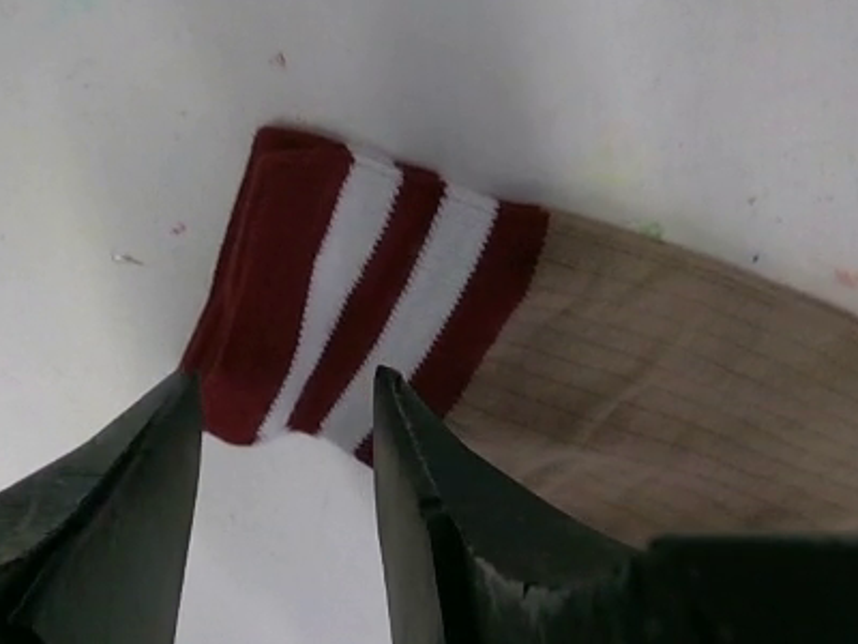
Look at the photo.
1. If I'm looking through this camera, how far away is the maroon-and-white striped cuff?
Approximately 170 mm
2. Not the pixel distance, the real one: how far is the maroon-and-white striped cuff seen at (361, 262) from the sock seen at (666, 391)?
Approximately 71 mm
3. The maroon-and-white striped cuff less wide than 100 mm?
Yes
